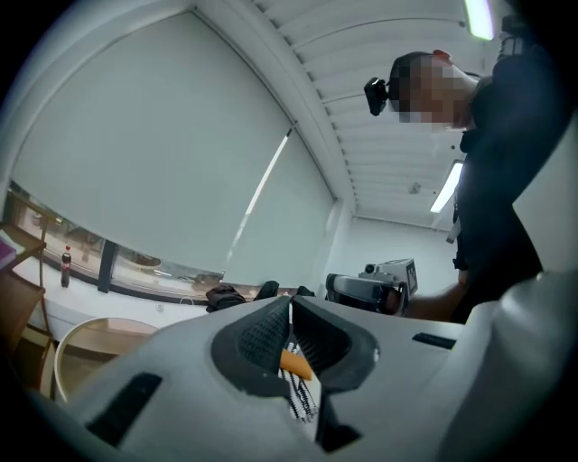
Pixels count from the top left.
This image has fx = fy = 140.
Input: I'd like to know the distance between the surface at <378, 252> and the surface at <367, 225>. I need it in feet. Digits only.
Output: 2.4
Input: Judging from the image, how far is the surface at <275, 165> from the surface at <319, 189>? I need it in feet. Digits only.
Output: 3.3
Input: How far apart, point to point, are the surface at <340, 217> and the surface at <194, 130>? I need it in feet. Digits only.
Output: 8.3
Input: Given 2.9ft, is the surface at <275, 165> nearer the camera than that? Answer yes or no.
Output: no
